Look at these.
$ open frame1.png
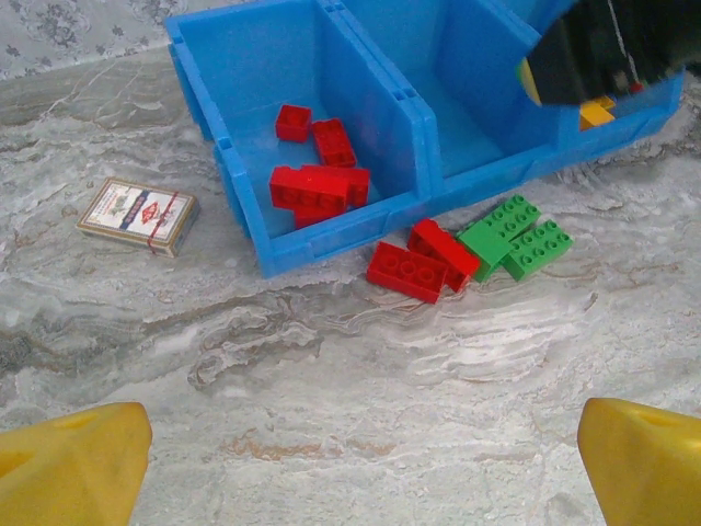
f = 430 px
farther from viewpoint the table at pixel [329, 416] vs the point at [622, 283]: point at [622, 283]
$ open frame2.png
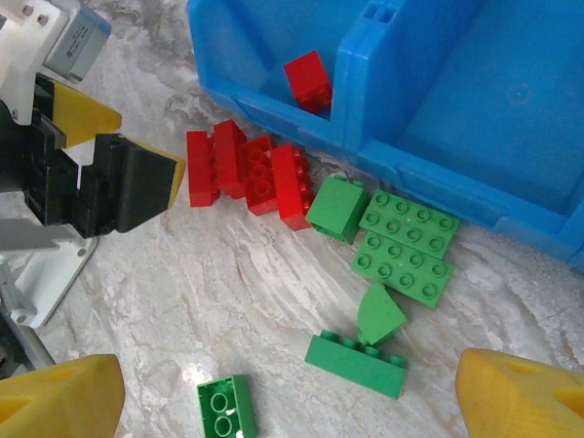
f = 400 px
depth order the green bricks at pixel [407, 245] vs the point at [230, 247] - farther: point at [230, 247]
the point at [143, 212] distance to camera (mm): 262
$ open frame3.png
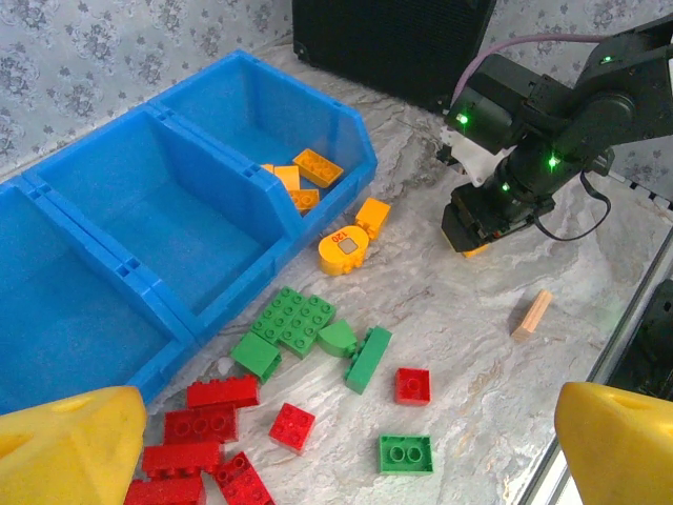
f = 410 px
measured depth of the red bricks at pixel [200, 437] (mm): 372
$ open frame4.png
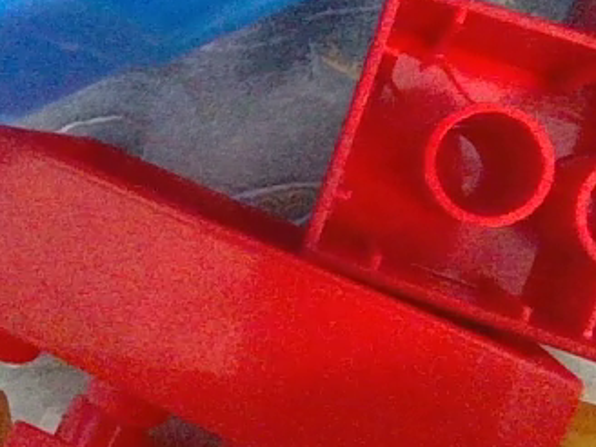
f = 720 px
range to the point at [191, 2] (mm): 68
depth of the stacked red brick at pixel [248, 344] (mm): 70
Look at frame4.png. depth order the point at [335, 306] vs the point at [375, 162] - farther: point at [375, 162]
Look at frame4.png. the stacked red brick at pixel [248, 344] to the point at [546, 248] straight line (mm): 42
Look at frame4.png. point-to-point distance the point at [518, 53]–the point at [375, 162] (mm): 22
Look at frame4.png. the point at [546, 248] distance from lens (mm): 91
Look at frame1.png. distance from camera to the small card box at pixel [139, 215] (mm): 381
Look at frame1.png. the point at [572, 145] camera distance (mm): 401
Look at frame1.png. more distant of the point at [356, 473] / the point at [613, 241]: point at [613, 241]
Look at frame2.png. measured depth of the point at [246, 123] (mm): 391
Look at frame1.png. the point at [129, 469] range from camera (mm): 87
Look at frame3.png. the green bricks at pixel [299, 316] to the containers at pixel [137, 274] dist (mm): 166
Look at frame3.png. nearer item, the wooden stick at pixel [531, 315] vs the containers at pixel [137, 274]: containers
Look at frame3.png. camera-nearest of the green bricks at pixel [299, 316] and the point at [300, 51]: green bricks at pixel [299, 316]
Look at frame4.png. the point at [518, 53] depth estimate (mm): 85
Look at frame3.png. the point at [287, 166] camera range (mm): 583
